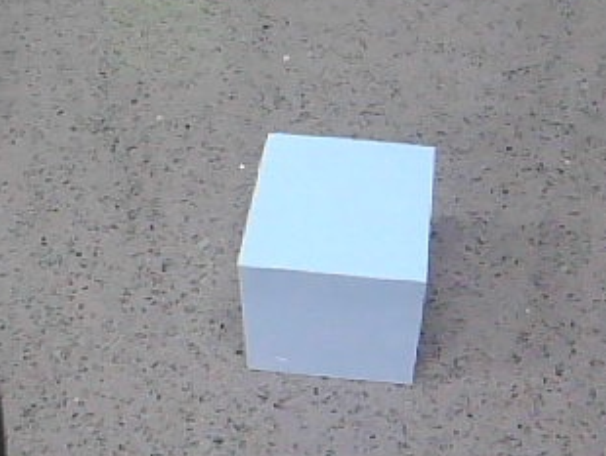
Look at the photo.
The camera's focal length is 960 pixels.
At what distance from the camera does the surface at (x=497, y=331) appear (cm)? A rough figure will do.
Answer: 36
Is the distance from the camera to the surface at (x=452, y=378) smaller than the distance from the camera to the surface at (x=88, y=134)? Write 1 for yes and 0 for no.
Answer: 1
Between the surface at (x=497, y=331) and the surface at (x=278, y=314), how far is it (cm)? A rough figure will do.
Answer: 9
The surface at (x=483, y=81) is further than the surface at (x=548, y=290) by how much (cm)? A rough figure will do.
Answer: 8
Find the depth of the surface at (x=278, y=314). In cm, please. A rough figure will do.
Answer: 32
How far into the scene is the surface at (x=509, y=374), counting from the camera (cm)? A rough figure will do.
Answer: 34
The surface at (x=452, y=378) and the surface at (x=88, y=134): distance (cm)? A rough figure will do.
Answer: 20
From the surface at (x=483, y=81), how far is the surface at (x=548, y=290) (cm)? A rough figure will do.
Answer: 12
